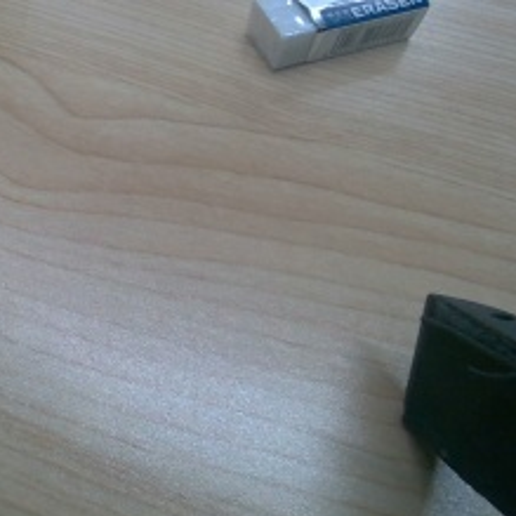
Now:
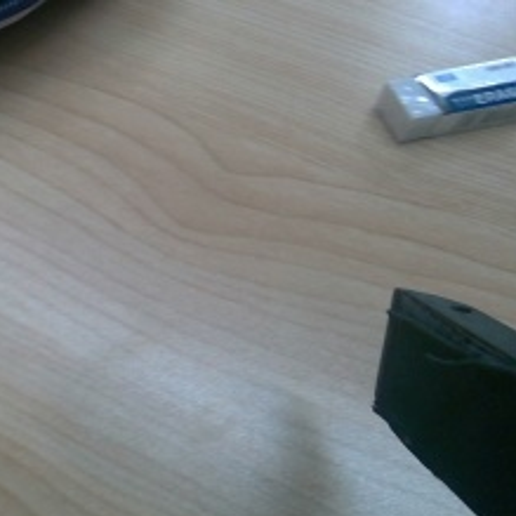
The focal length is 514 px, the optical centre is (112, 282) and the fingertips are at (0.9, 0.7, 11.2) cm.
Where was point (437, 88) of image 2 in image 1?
[310, 3]
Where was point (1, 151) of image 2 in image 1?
out of view
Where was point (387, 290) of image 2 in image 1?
[263, 241]
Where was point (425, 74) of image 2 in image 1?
out of view
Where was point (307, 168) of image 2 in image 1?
[169, 106]
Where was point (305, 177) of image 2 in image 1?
[166, 117]
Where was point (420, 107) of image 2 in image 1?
[293, 27]
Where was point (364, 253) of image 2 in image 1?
[235, 199]
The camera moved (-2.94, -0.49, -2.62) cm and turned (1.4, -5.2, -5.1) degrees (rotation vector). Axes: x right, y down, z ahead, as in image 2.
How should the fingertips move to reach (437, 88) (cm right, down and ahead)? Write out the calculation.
Same point in image 1: (310, 3)
Lens distortion: small
With the camera's turn undone = (310, 3) rotated by (-1.4, 5.2, 5.1) degrees = (387, 29)
Shift in y = 29 - 88 = -59 px
Pixels from centre = 29 - 282 = -253 px
Depth = (focal length * move down - pixels from centre * move ahead) / shift = (514 * (-0.49) - (-253) * (-2.62)) / (-59) = (-251.86 - 662.86) / (-59) = -914.72 / (-59) = 15.5 cm
Right of the camera = (x - centre x) * depth / focal length = (437 - 112) * 15.5 / 514 = 9.8 cm
Down from the camera = (y - centre y) * depth / focal length = (88 - 282) * 15.5 / 514 = -5.9 cm
Offset = (right, down, depth) - fingertips = (9.8, -5.9, 15.5) - (0.9, 0.7, 11.2) = (8.9, -6.6, 4.3) cm
Would the fingertips close on that exact spot? no
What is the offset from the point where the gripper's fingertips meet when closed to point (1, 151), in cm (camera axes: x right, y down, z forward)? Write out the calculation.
Same point in image 1: out of view, so can't triangulate
Depth ≈ 16.4 cm
Right of the camera = (x - centre x) * depth / focal length = (1 - 112) * 16.4 / 514 = -3.5 cm
Down from the camera = (y - centre y) * depth / focal length = (151 - 282) * 16.4 / 514 = -4.2 cm
Offset = (right, down, depth) - fingertips = (-3.5, -4.2, 16.4) - (0.9, 0.7, 11.2) = (-4.4, -4.9, 5.2) cm
Would the fingertips close on that exact spot? no
